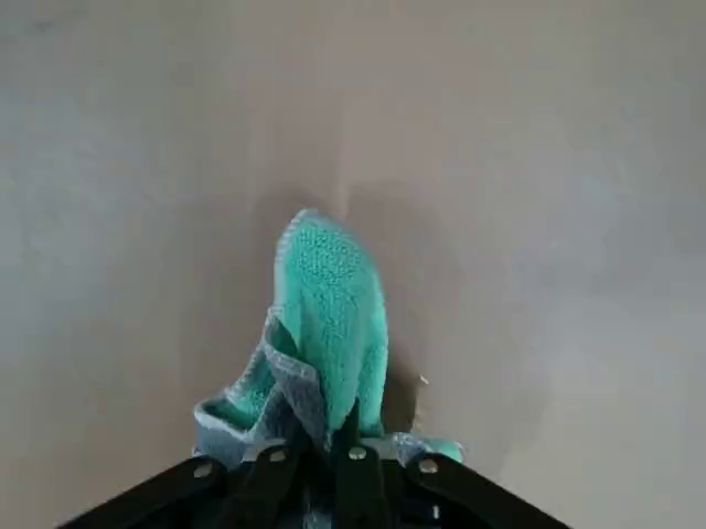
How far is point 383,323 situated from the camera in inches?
5.48

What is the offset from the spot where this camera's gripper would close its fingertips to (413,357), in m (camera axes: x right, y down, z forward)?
(0.036, -0.012, 0.044)

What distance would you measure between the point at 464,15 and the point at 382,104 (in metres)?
0.041

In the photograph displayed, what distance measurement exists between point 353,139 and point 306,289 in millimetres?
69

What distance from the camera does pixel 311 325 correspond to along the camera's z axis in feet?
0.421

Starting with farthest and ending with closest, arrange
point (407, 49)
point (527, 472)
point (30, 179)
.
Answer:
point (527, 472)
point (30, 179)
point (407, 49)

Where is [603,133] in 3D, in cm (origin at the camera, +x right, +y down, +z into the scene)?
(9.6, -5.1, 16.2)

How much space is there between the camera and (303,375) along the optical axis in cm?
12.1

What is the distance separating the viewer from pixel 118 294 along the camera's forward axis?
0.195 meters

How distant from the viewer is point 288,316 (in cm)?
13.1

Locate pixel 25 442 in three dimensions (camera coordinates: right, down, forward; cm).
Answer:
(-17.6, 9.4, 22.7)

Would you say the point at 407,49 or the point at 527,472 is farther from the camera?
the point at 527,472

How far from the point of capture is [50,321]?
201mm

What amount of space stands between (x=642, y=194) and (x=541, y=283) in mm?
52

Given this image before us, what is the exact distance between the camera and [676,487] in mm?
218

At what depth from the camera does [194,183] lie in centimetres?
17.6

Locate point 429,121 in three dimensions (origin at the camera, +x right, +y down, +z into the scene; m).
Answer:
(0.029, -0.056, 0.164)

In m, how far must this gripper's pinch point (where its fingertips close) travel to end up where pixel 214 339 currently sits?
0.076

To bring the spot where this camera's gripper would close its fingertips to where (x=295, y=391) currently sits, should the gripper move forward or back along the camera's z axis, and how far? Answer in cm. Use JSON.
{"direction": "back", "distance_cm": 3.4}

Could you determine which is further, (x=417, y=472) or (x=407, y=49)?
(x=407, y=49)

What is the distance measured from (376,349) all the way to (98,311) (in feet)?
0.461

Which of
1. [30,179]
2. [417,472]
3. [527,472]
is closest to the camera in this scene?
[417,472]

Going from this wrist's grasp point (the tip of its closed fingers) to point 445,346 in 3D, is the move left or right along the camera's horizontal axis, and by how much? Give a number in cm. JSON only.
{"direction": "right", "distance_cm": 5.0}

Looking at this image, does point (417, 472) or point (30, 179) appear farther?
point (30, 179)

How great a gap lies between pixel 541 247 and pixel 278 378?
0.121m

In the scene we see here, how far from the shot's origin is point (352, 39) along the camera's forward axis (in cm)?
15.5
